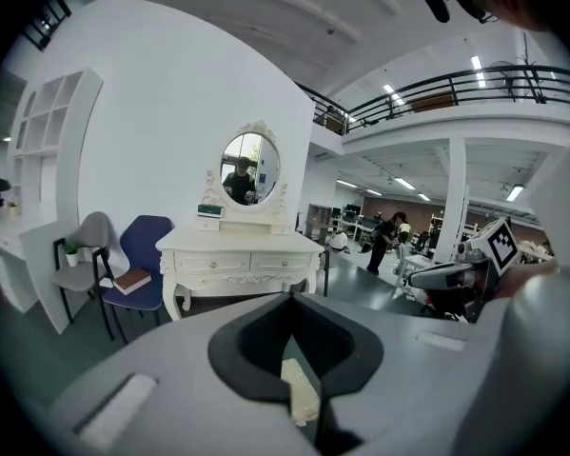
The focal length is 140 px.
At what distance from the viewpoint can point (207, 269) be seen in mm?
671

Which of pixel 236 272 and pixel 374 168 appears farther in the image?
pixel 374 168

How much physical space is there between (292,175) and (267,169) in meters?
0.22

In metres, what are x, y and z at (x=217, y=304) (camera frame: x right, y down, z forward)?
(-0.634, 0.714, 1.188)

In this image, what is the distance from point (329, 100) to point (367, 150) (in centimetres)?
155.8

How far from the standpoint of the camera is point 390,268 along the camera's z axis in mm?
3077

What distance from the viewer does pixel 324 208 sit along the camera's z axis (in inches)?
175.83

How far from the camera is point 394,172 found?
3.61 metres

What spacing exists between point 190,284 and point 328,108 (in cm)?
410.5

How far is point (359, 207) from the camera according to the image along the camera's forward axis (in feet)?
17.94

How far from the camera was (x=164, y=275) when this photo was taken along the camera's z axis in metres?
0.60

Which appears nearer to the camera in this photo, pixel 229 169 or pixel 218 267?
pixel 218 267

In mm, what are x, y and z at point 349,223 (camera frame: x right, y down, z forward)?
(2616, -192, 5498)

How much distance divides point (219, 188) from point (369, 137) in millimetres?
2960

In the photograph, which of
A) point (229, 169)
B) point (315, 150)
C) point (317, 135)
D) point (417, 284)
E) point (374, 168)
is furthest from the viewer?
point (374, 168)

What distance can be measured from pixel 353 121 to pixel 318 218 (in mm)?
2926

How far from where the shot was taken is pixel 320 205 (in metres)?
4.46

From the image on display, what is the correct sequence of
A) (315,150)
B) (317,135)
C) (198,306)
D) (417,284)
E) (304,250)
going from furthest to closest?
(315,150), (317,135), (198,306), (304,250), (417,284)

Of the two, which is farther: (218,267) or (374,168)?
(374,168)

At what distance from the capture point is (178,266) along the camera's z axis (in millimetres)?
615

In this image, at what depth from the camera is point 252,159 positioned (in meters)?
1.01

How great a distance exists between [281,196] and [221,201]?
469 millimetres

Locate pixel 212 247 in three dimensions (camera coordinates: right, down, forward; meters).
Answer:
(-0.363, 0.096, 0.676)
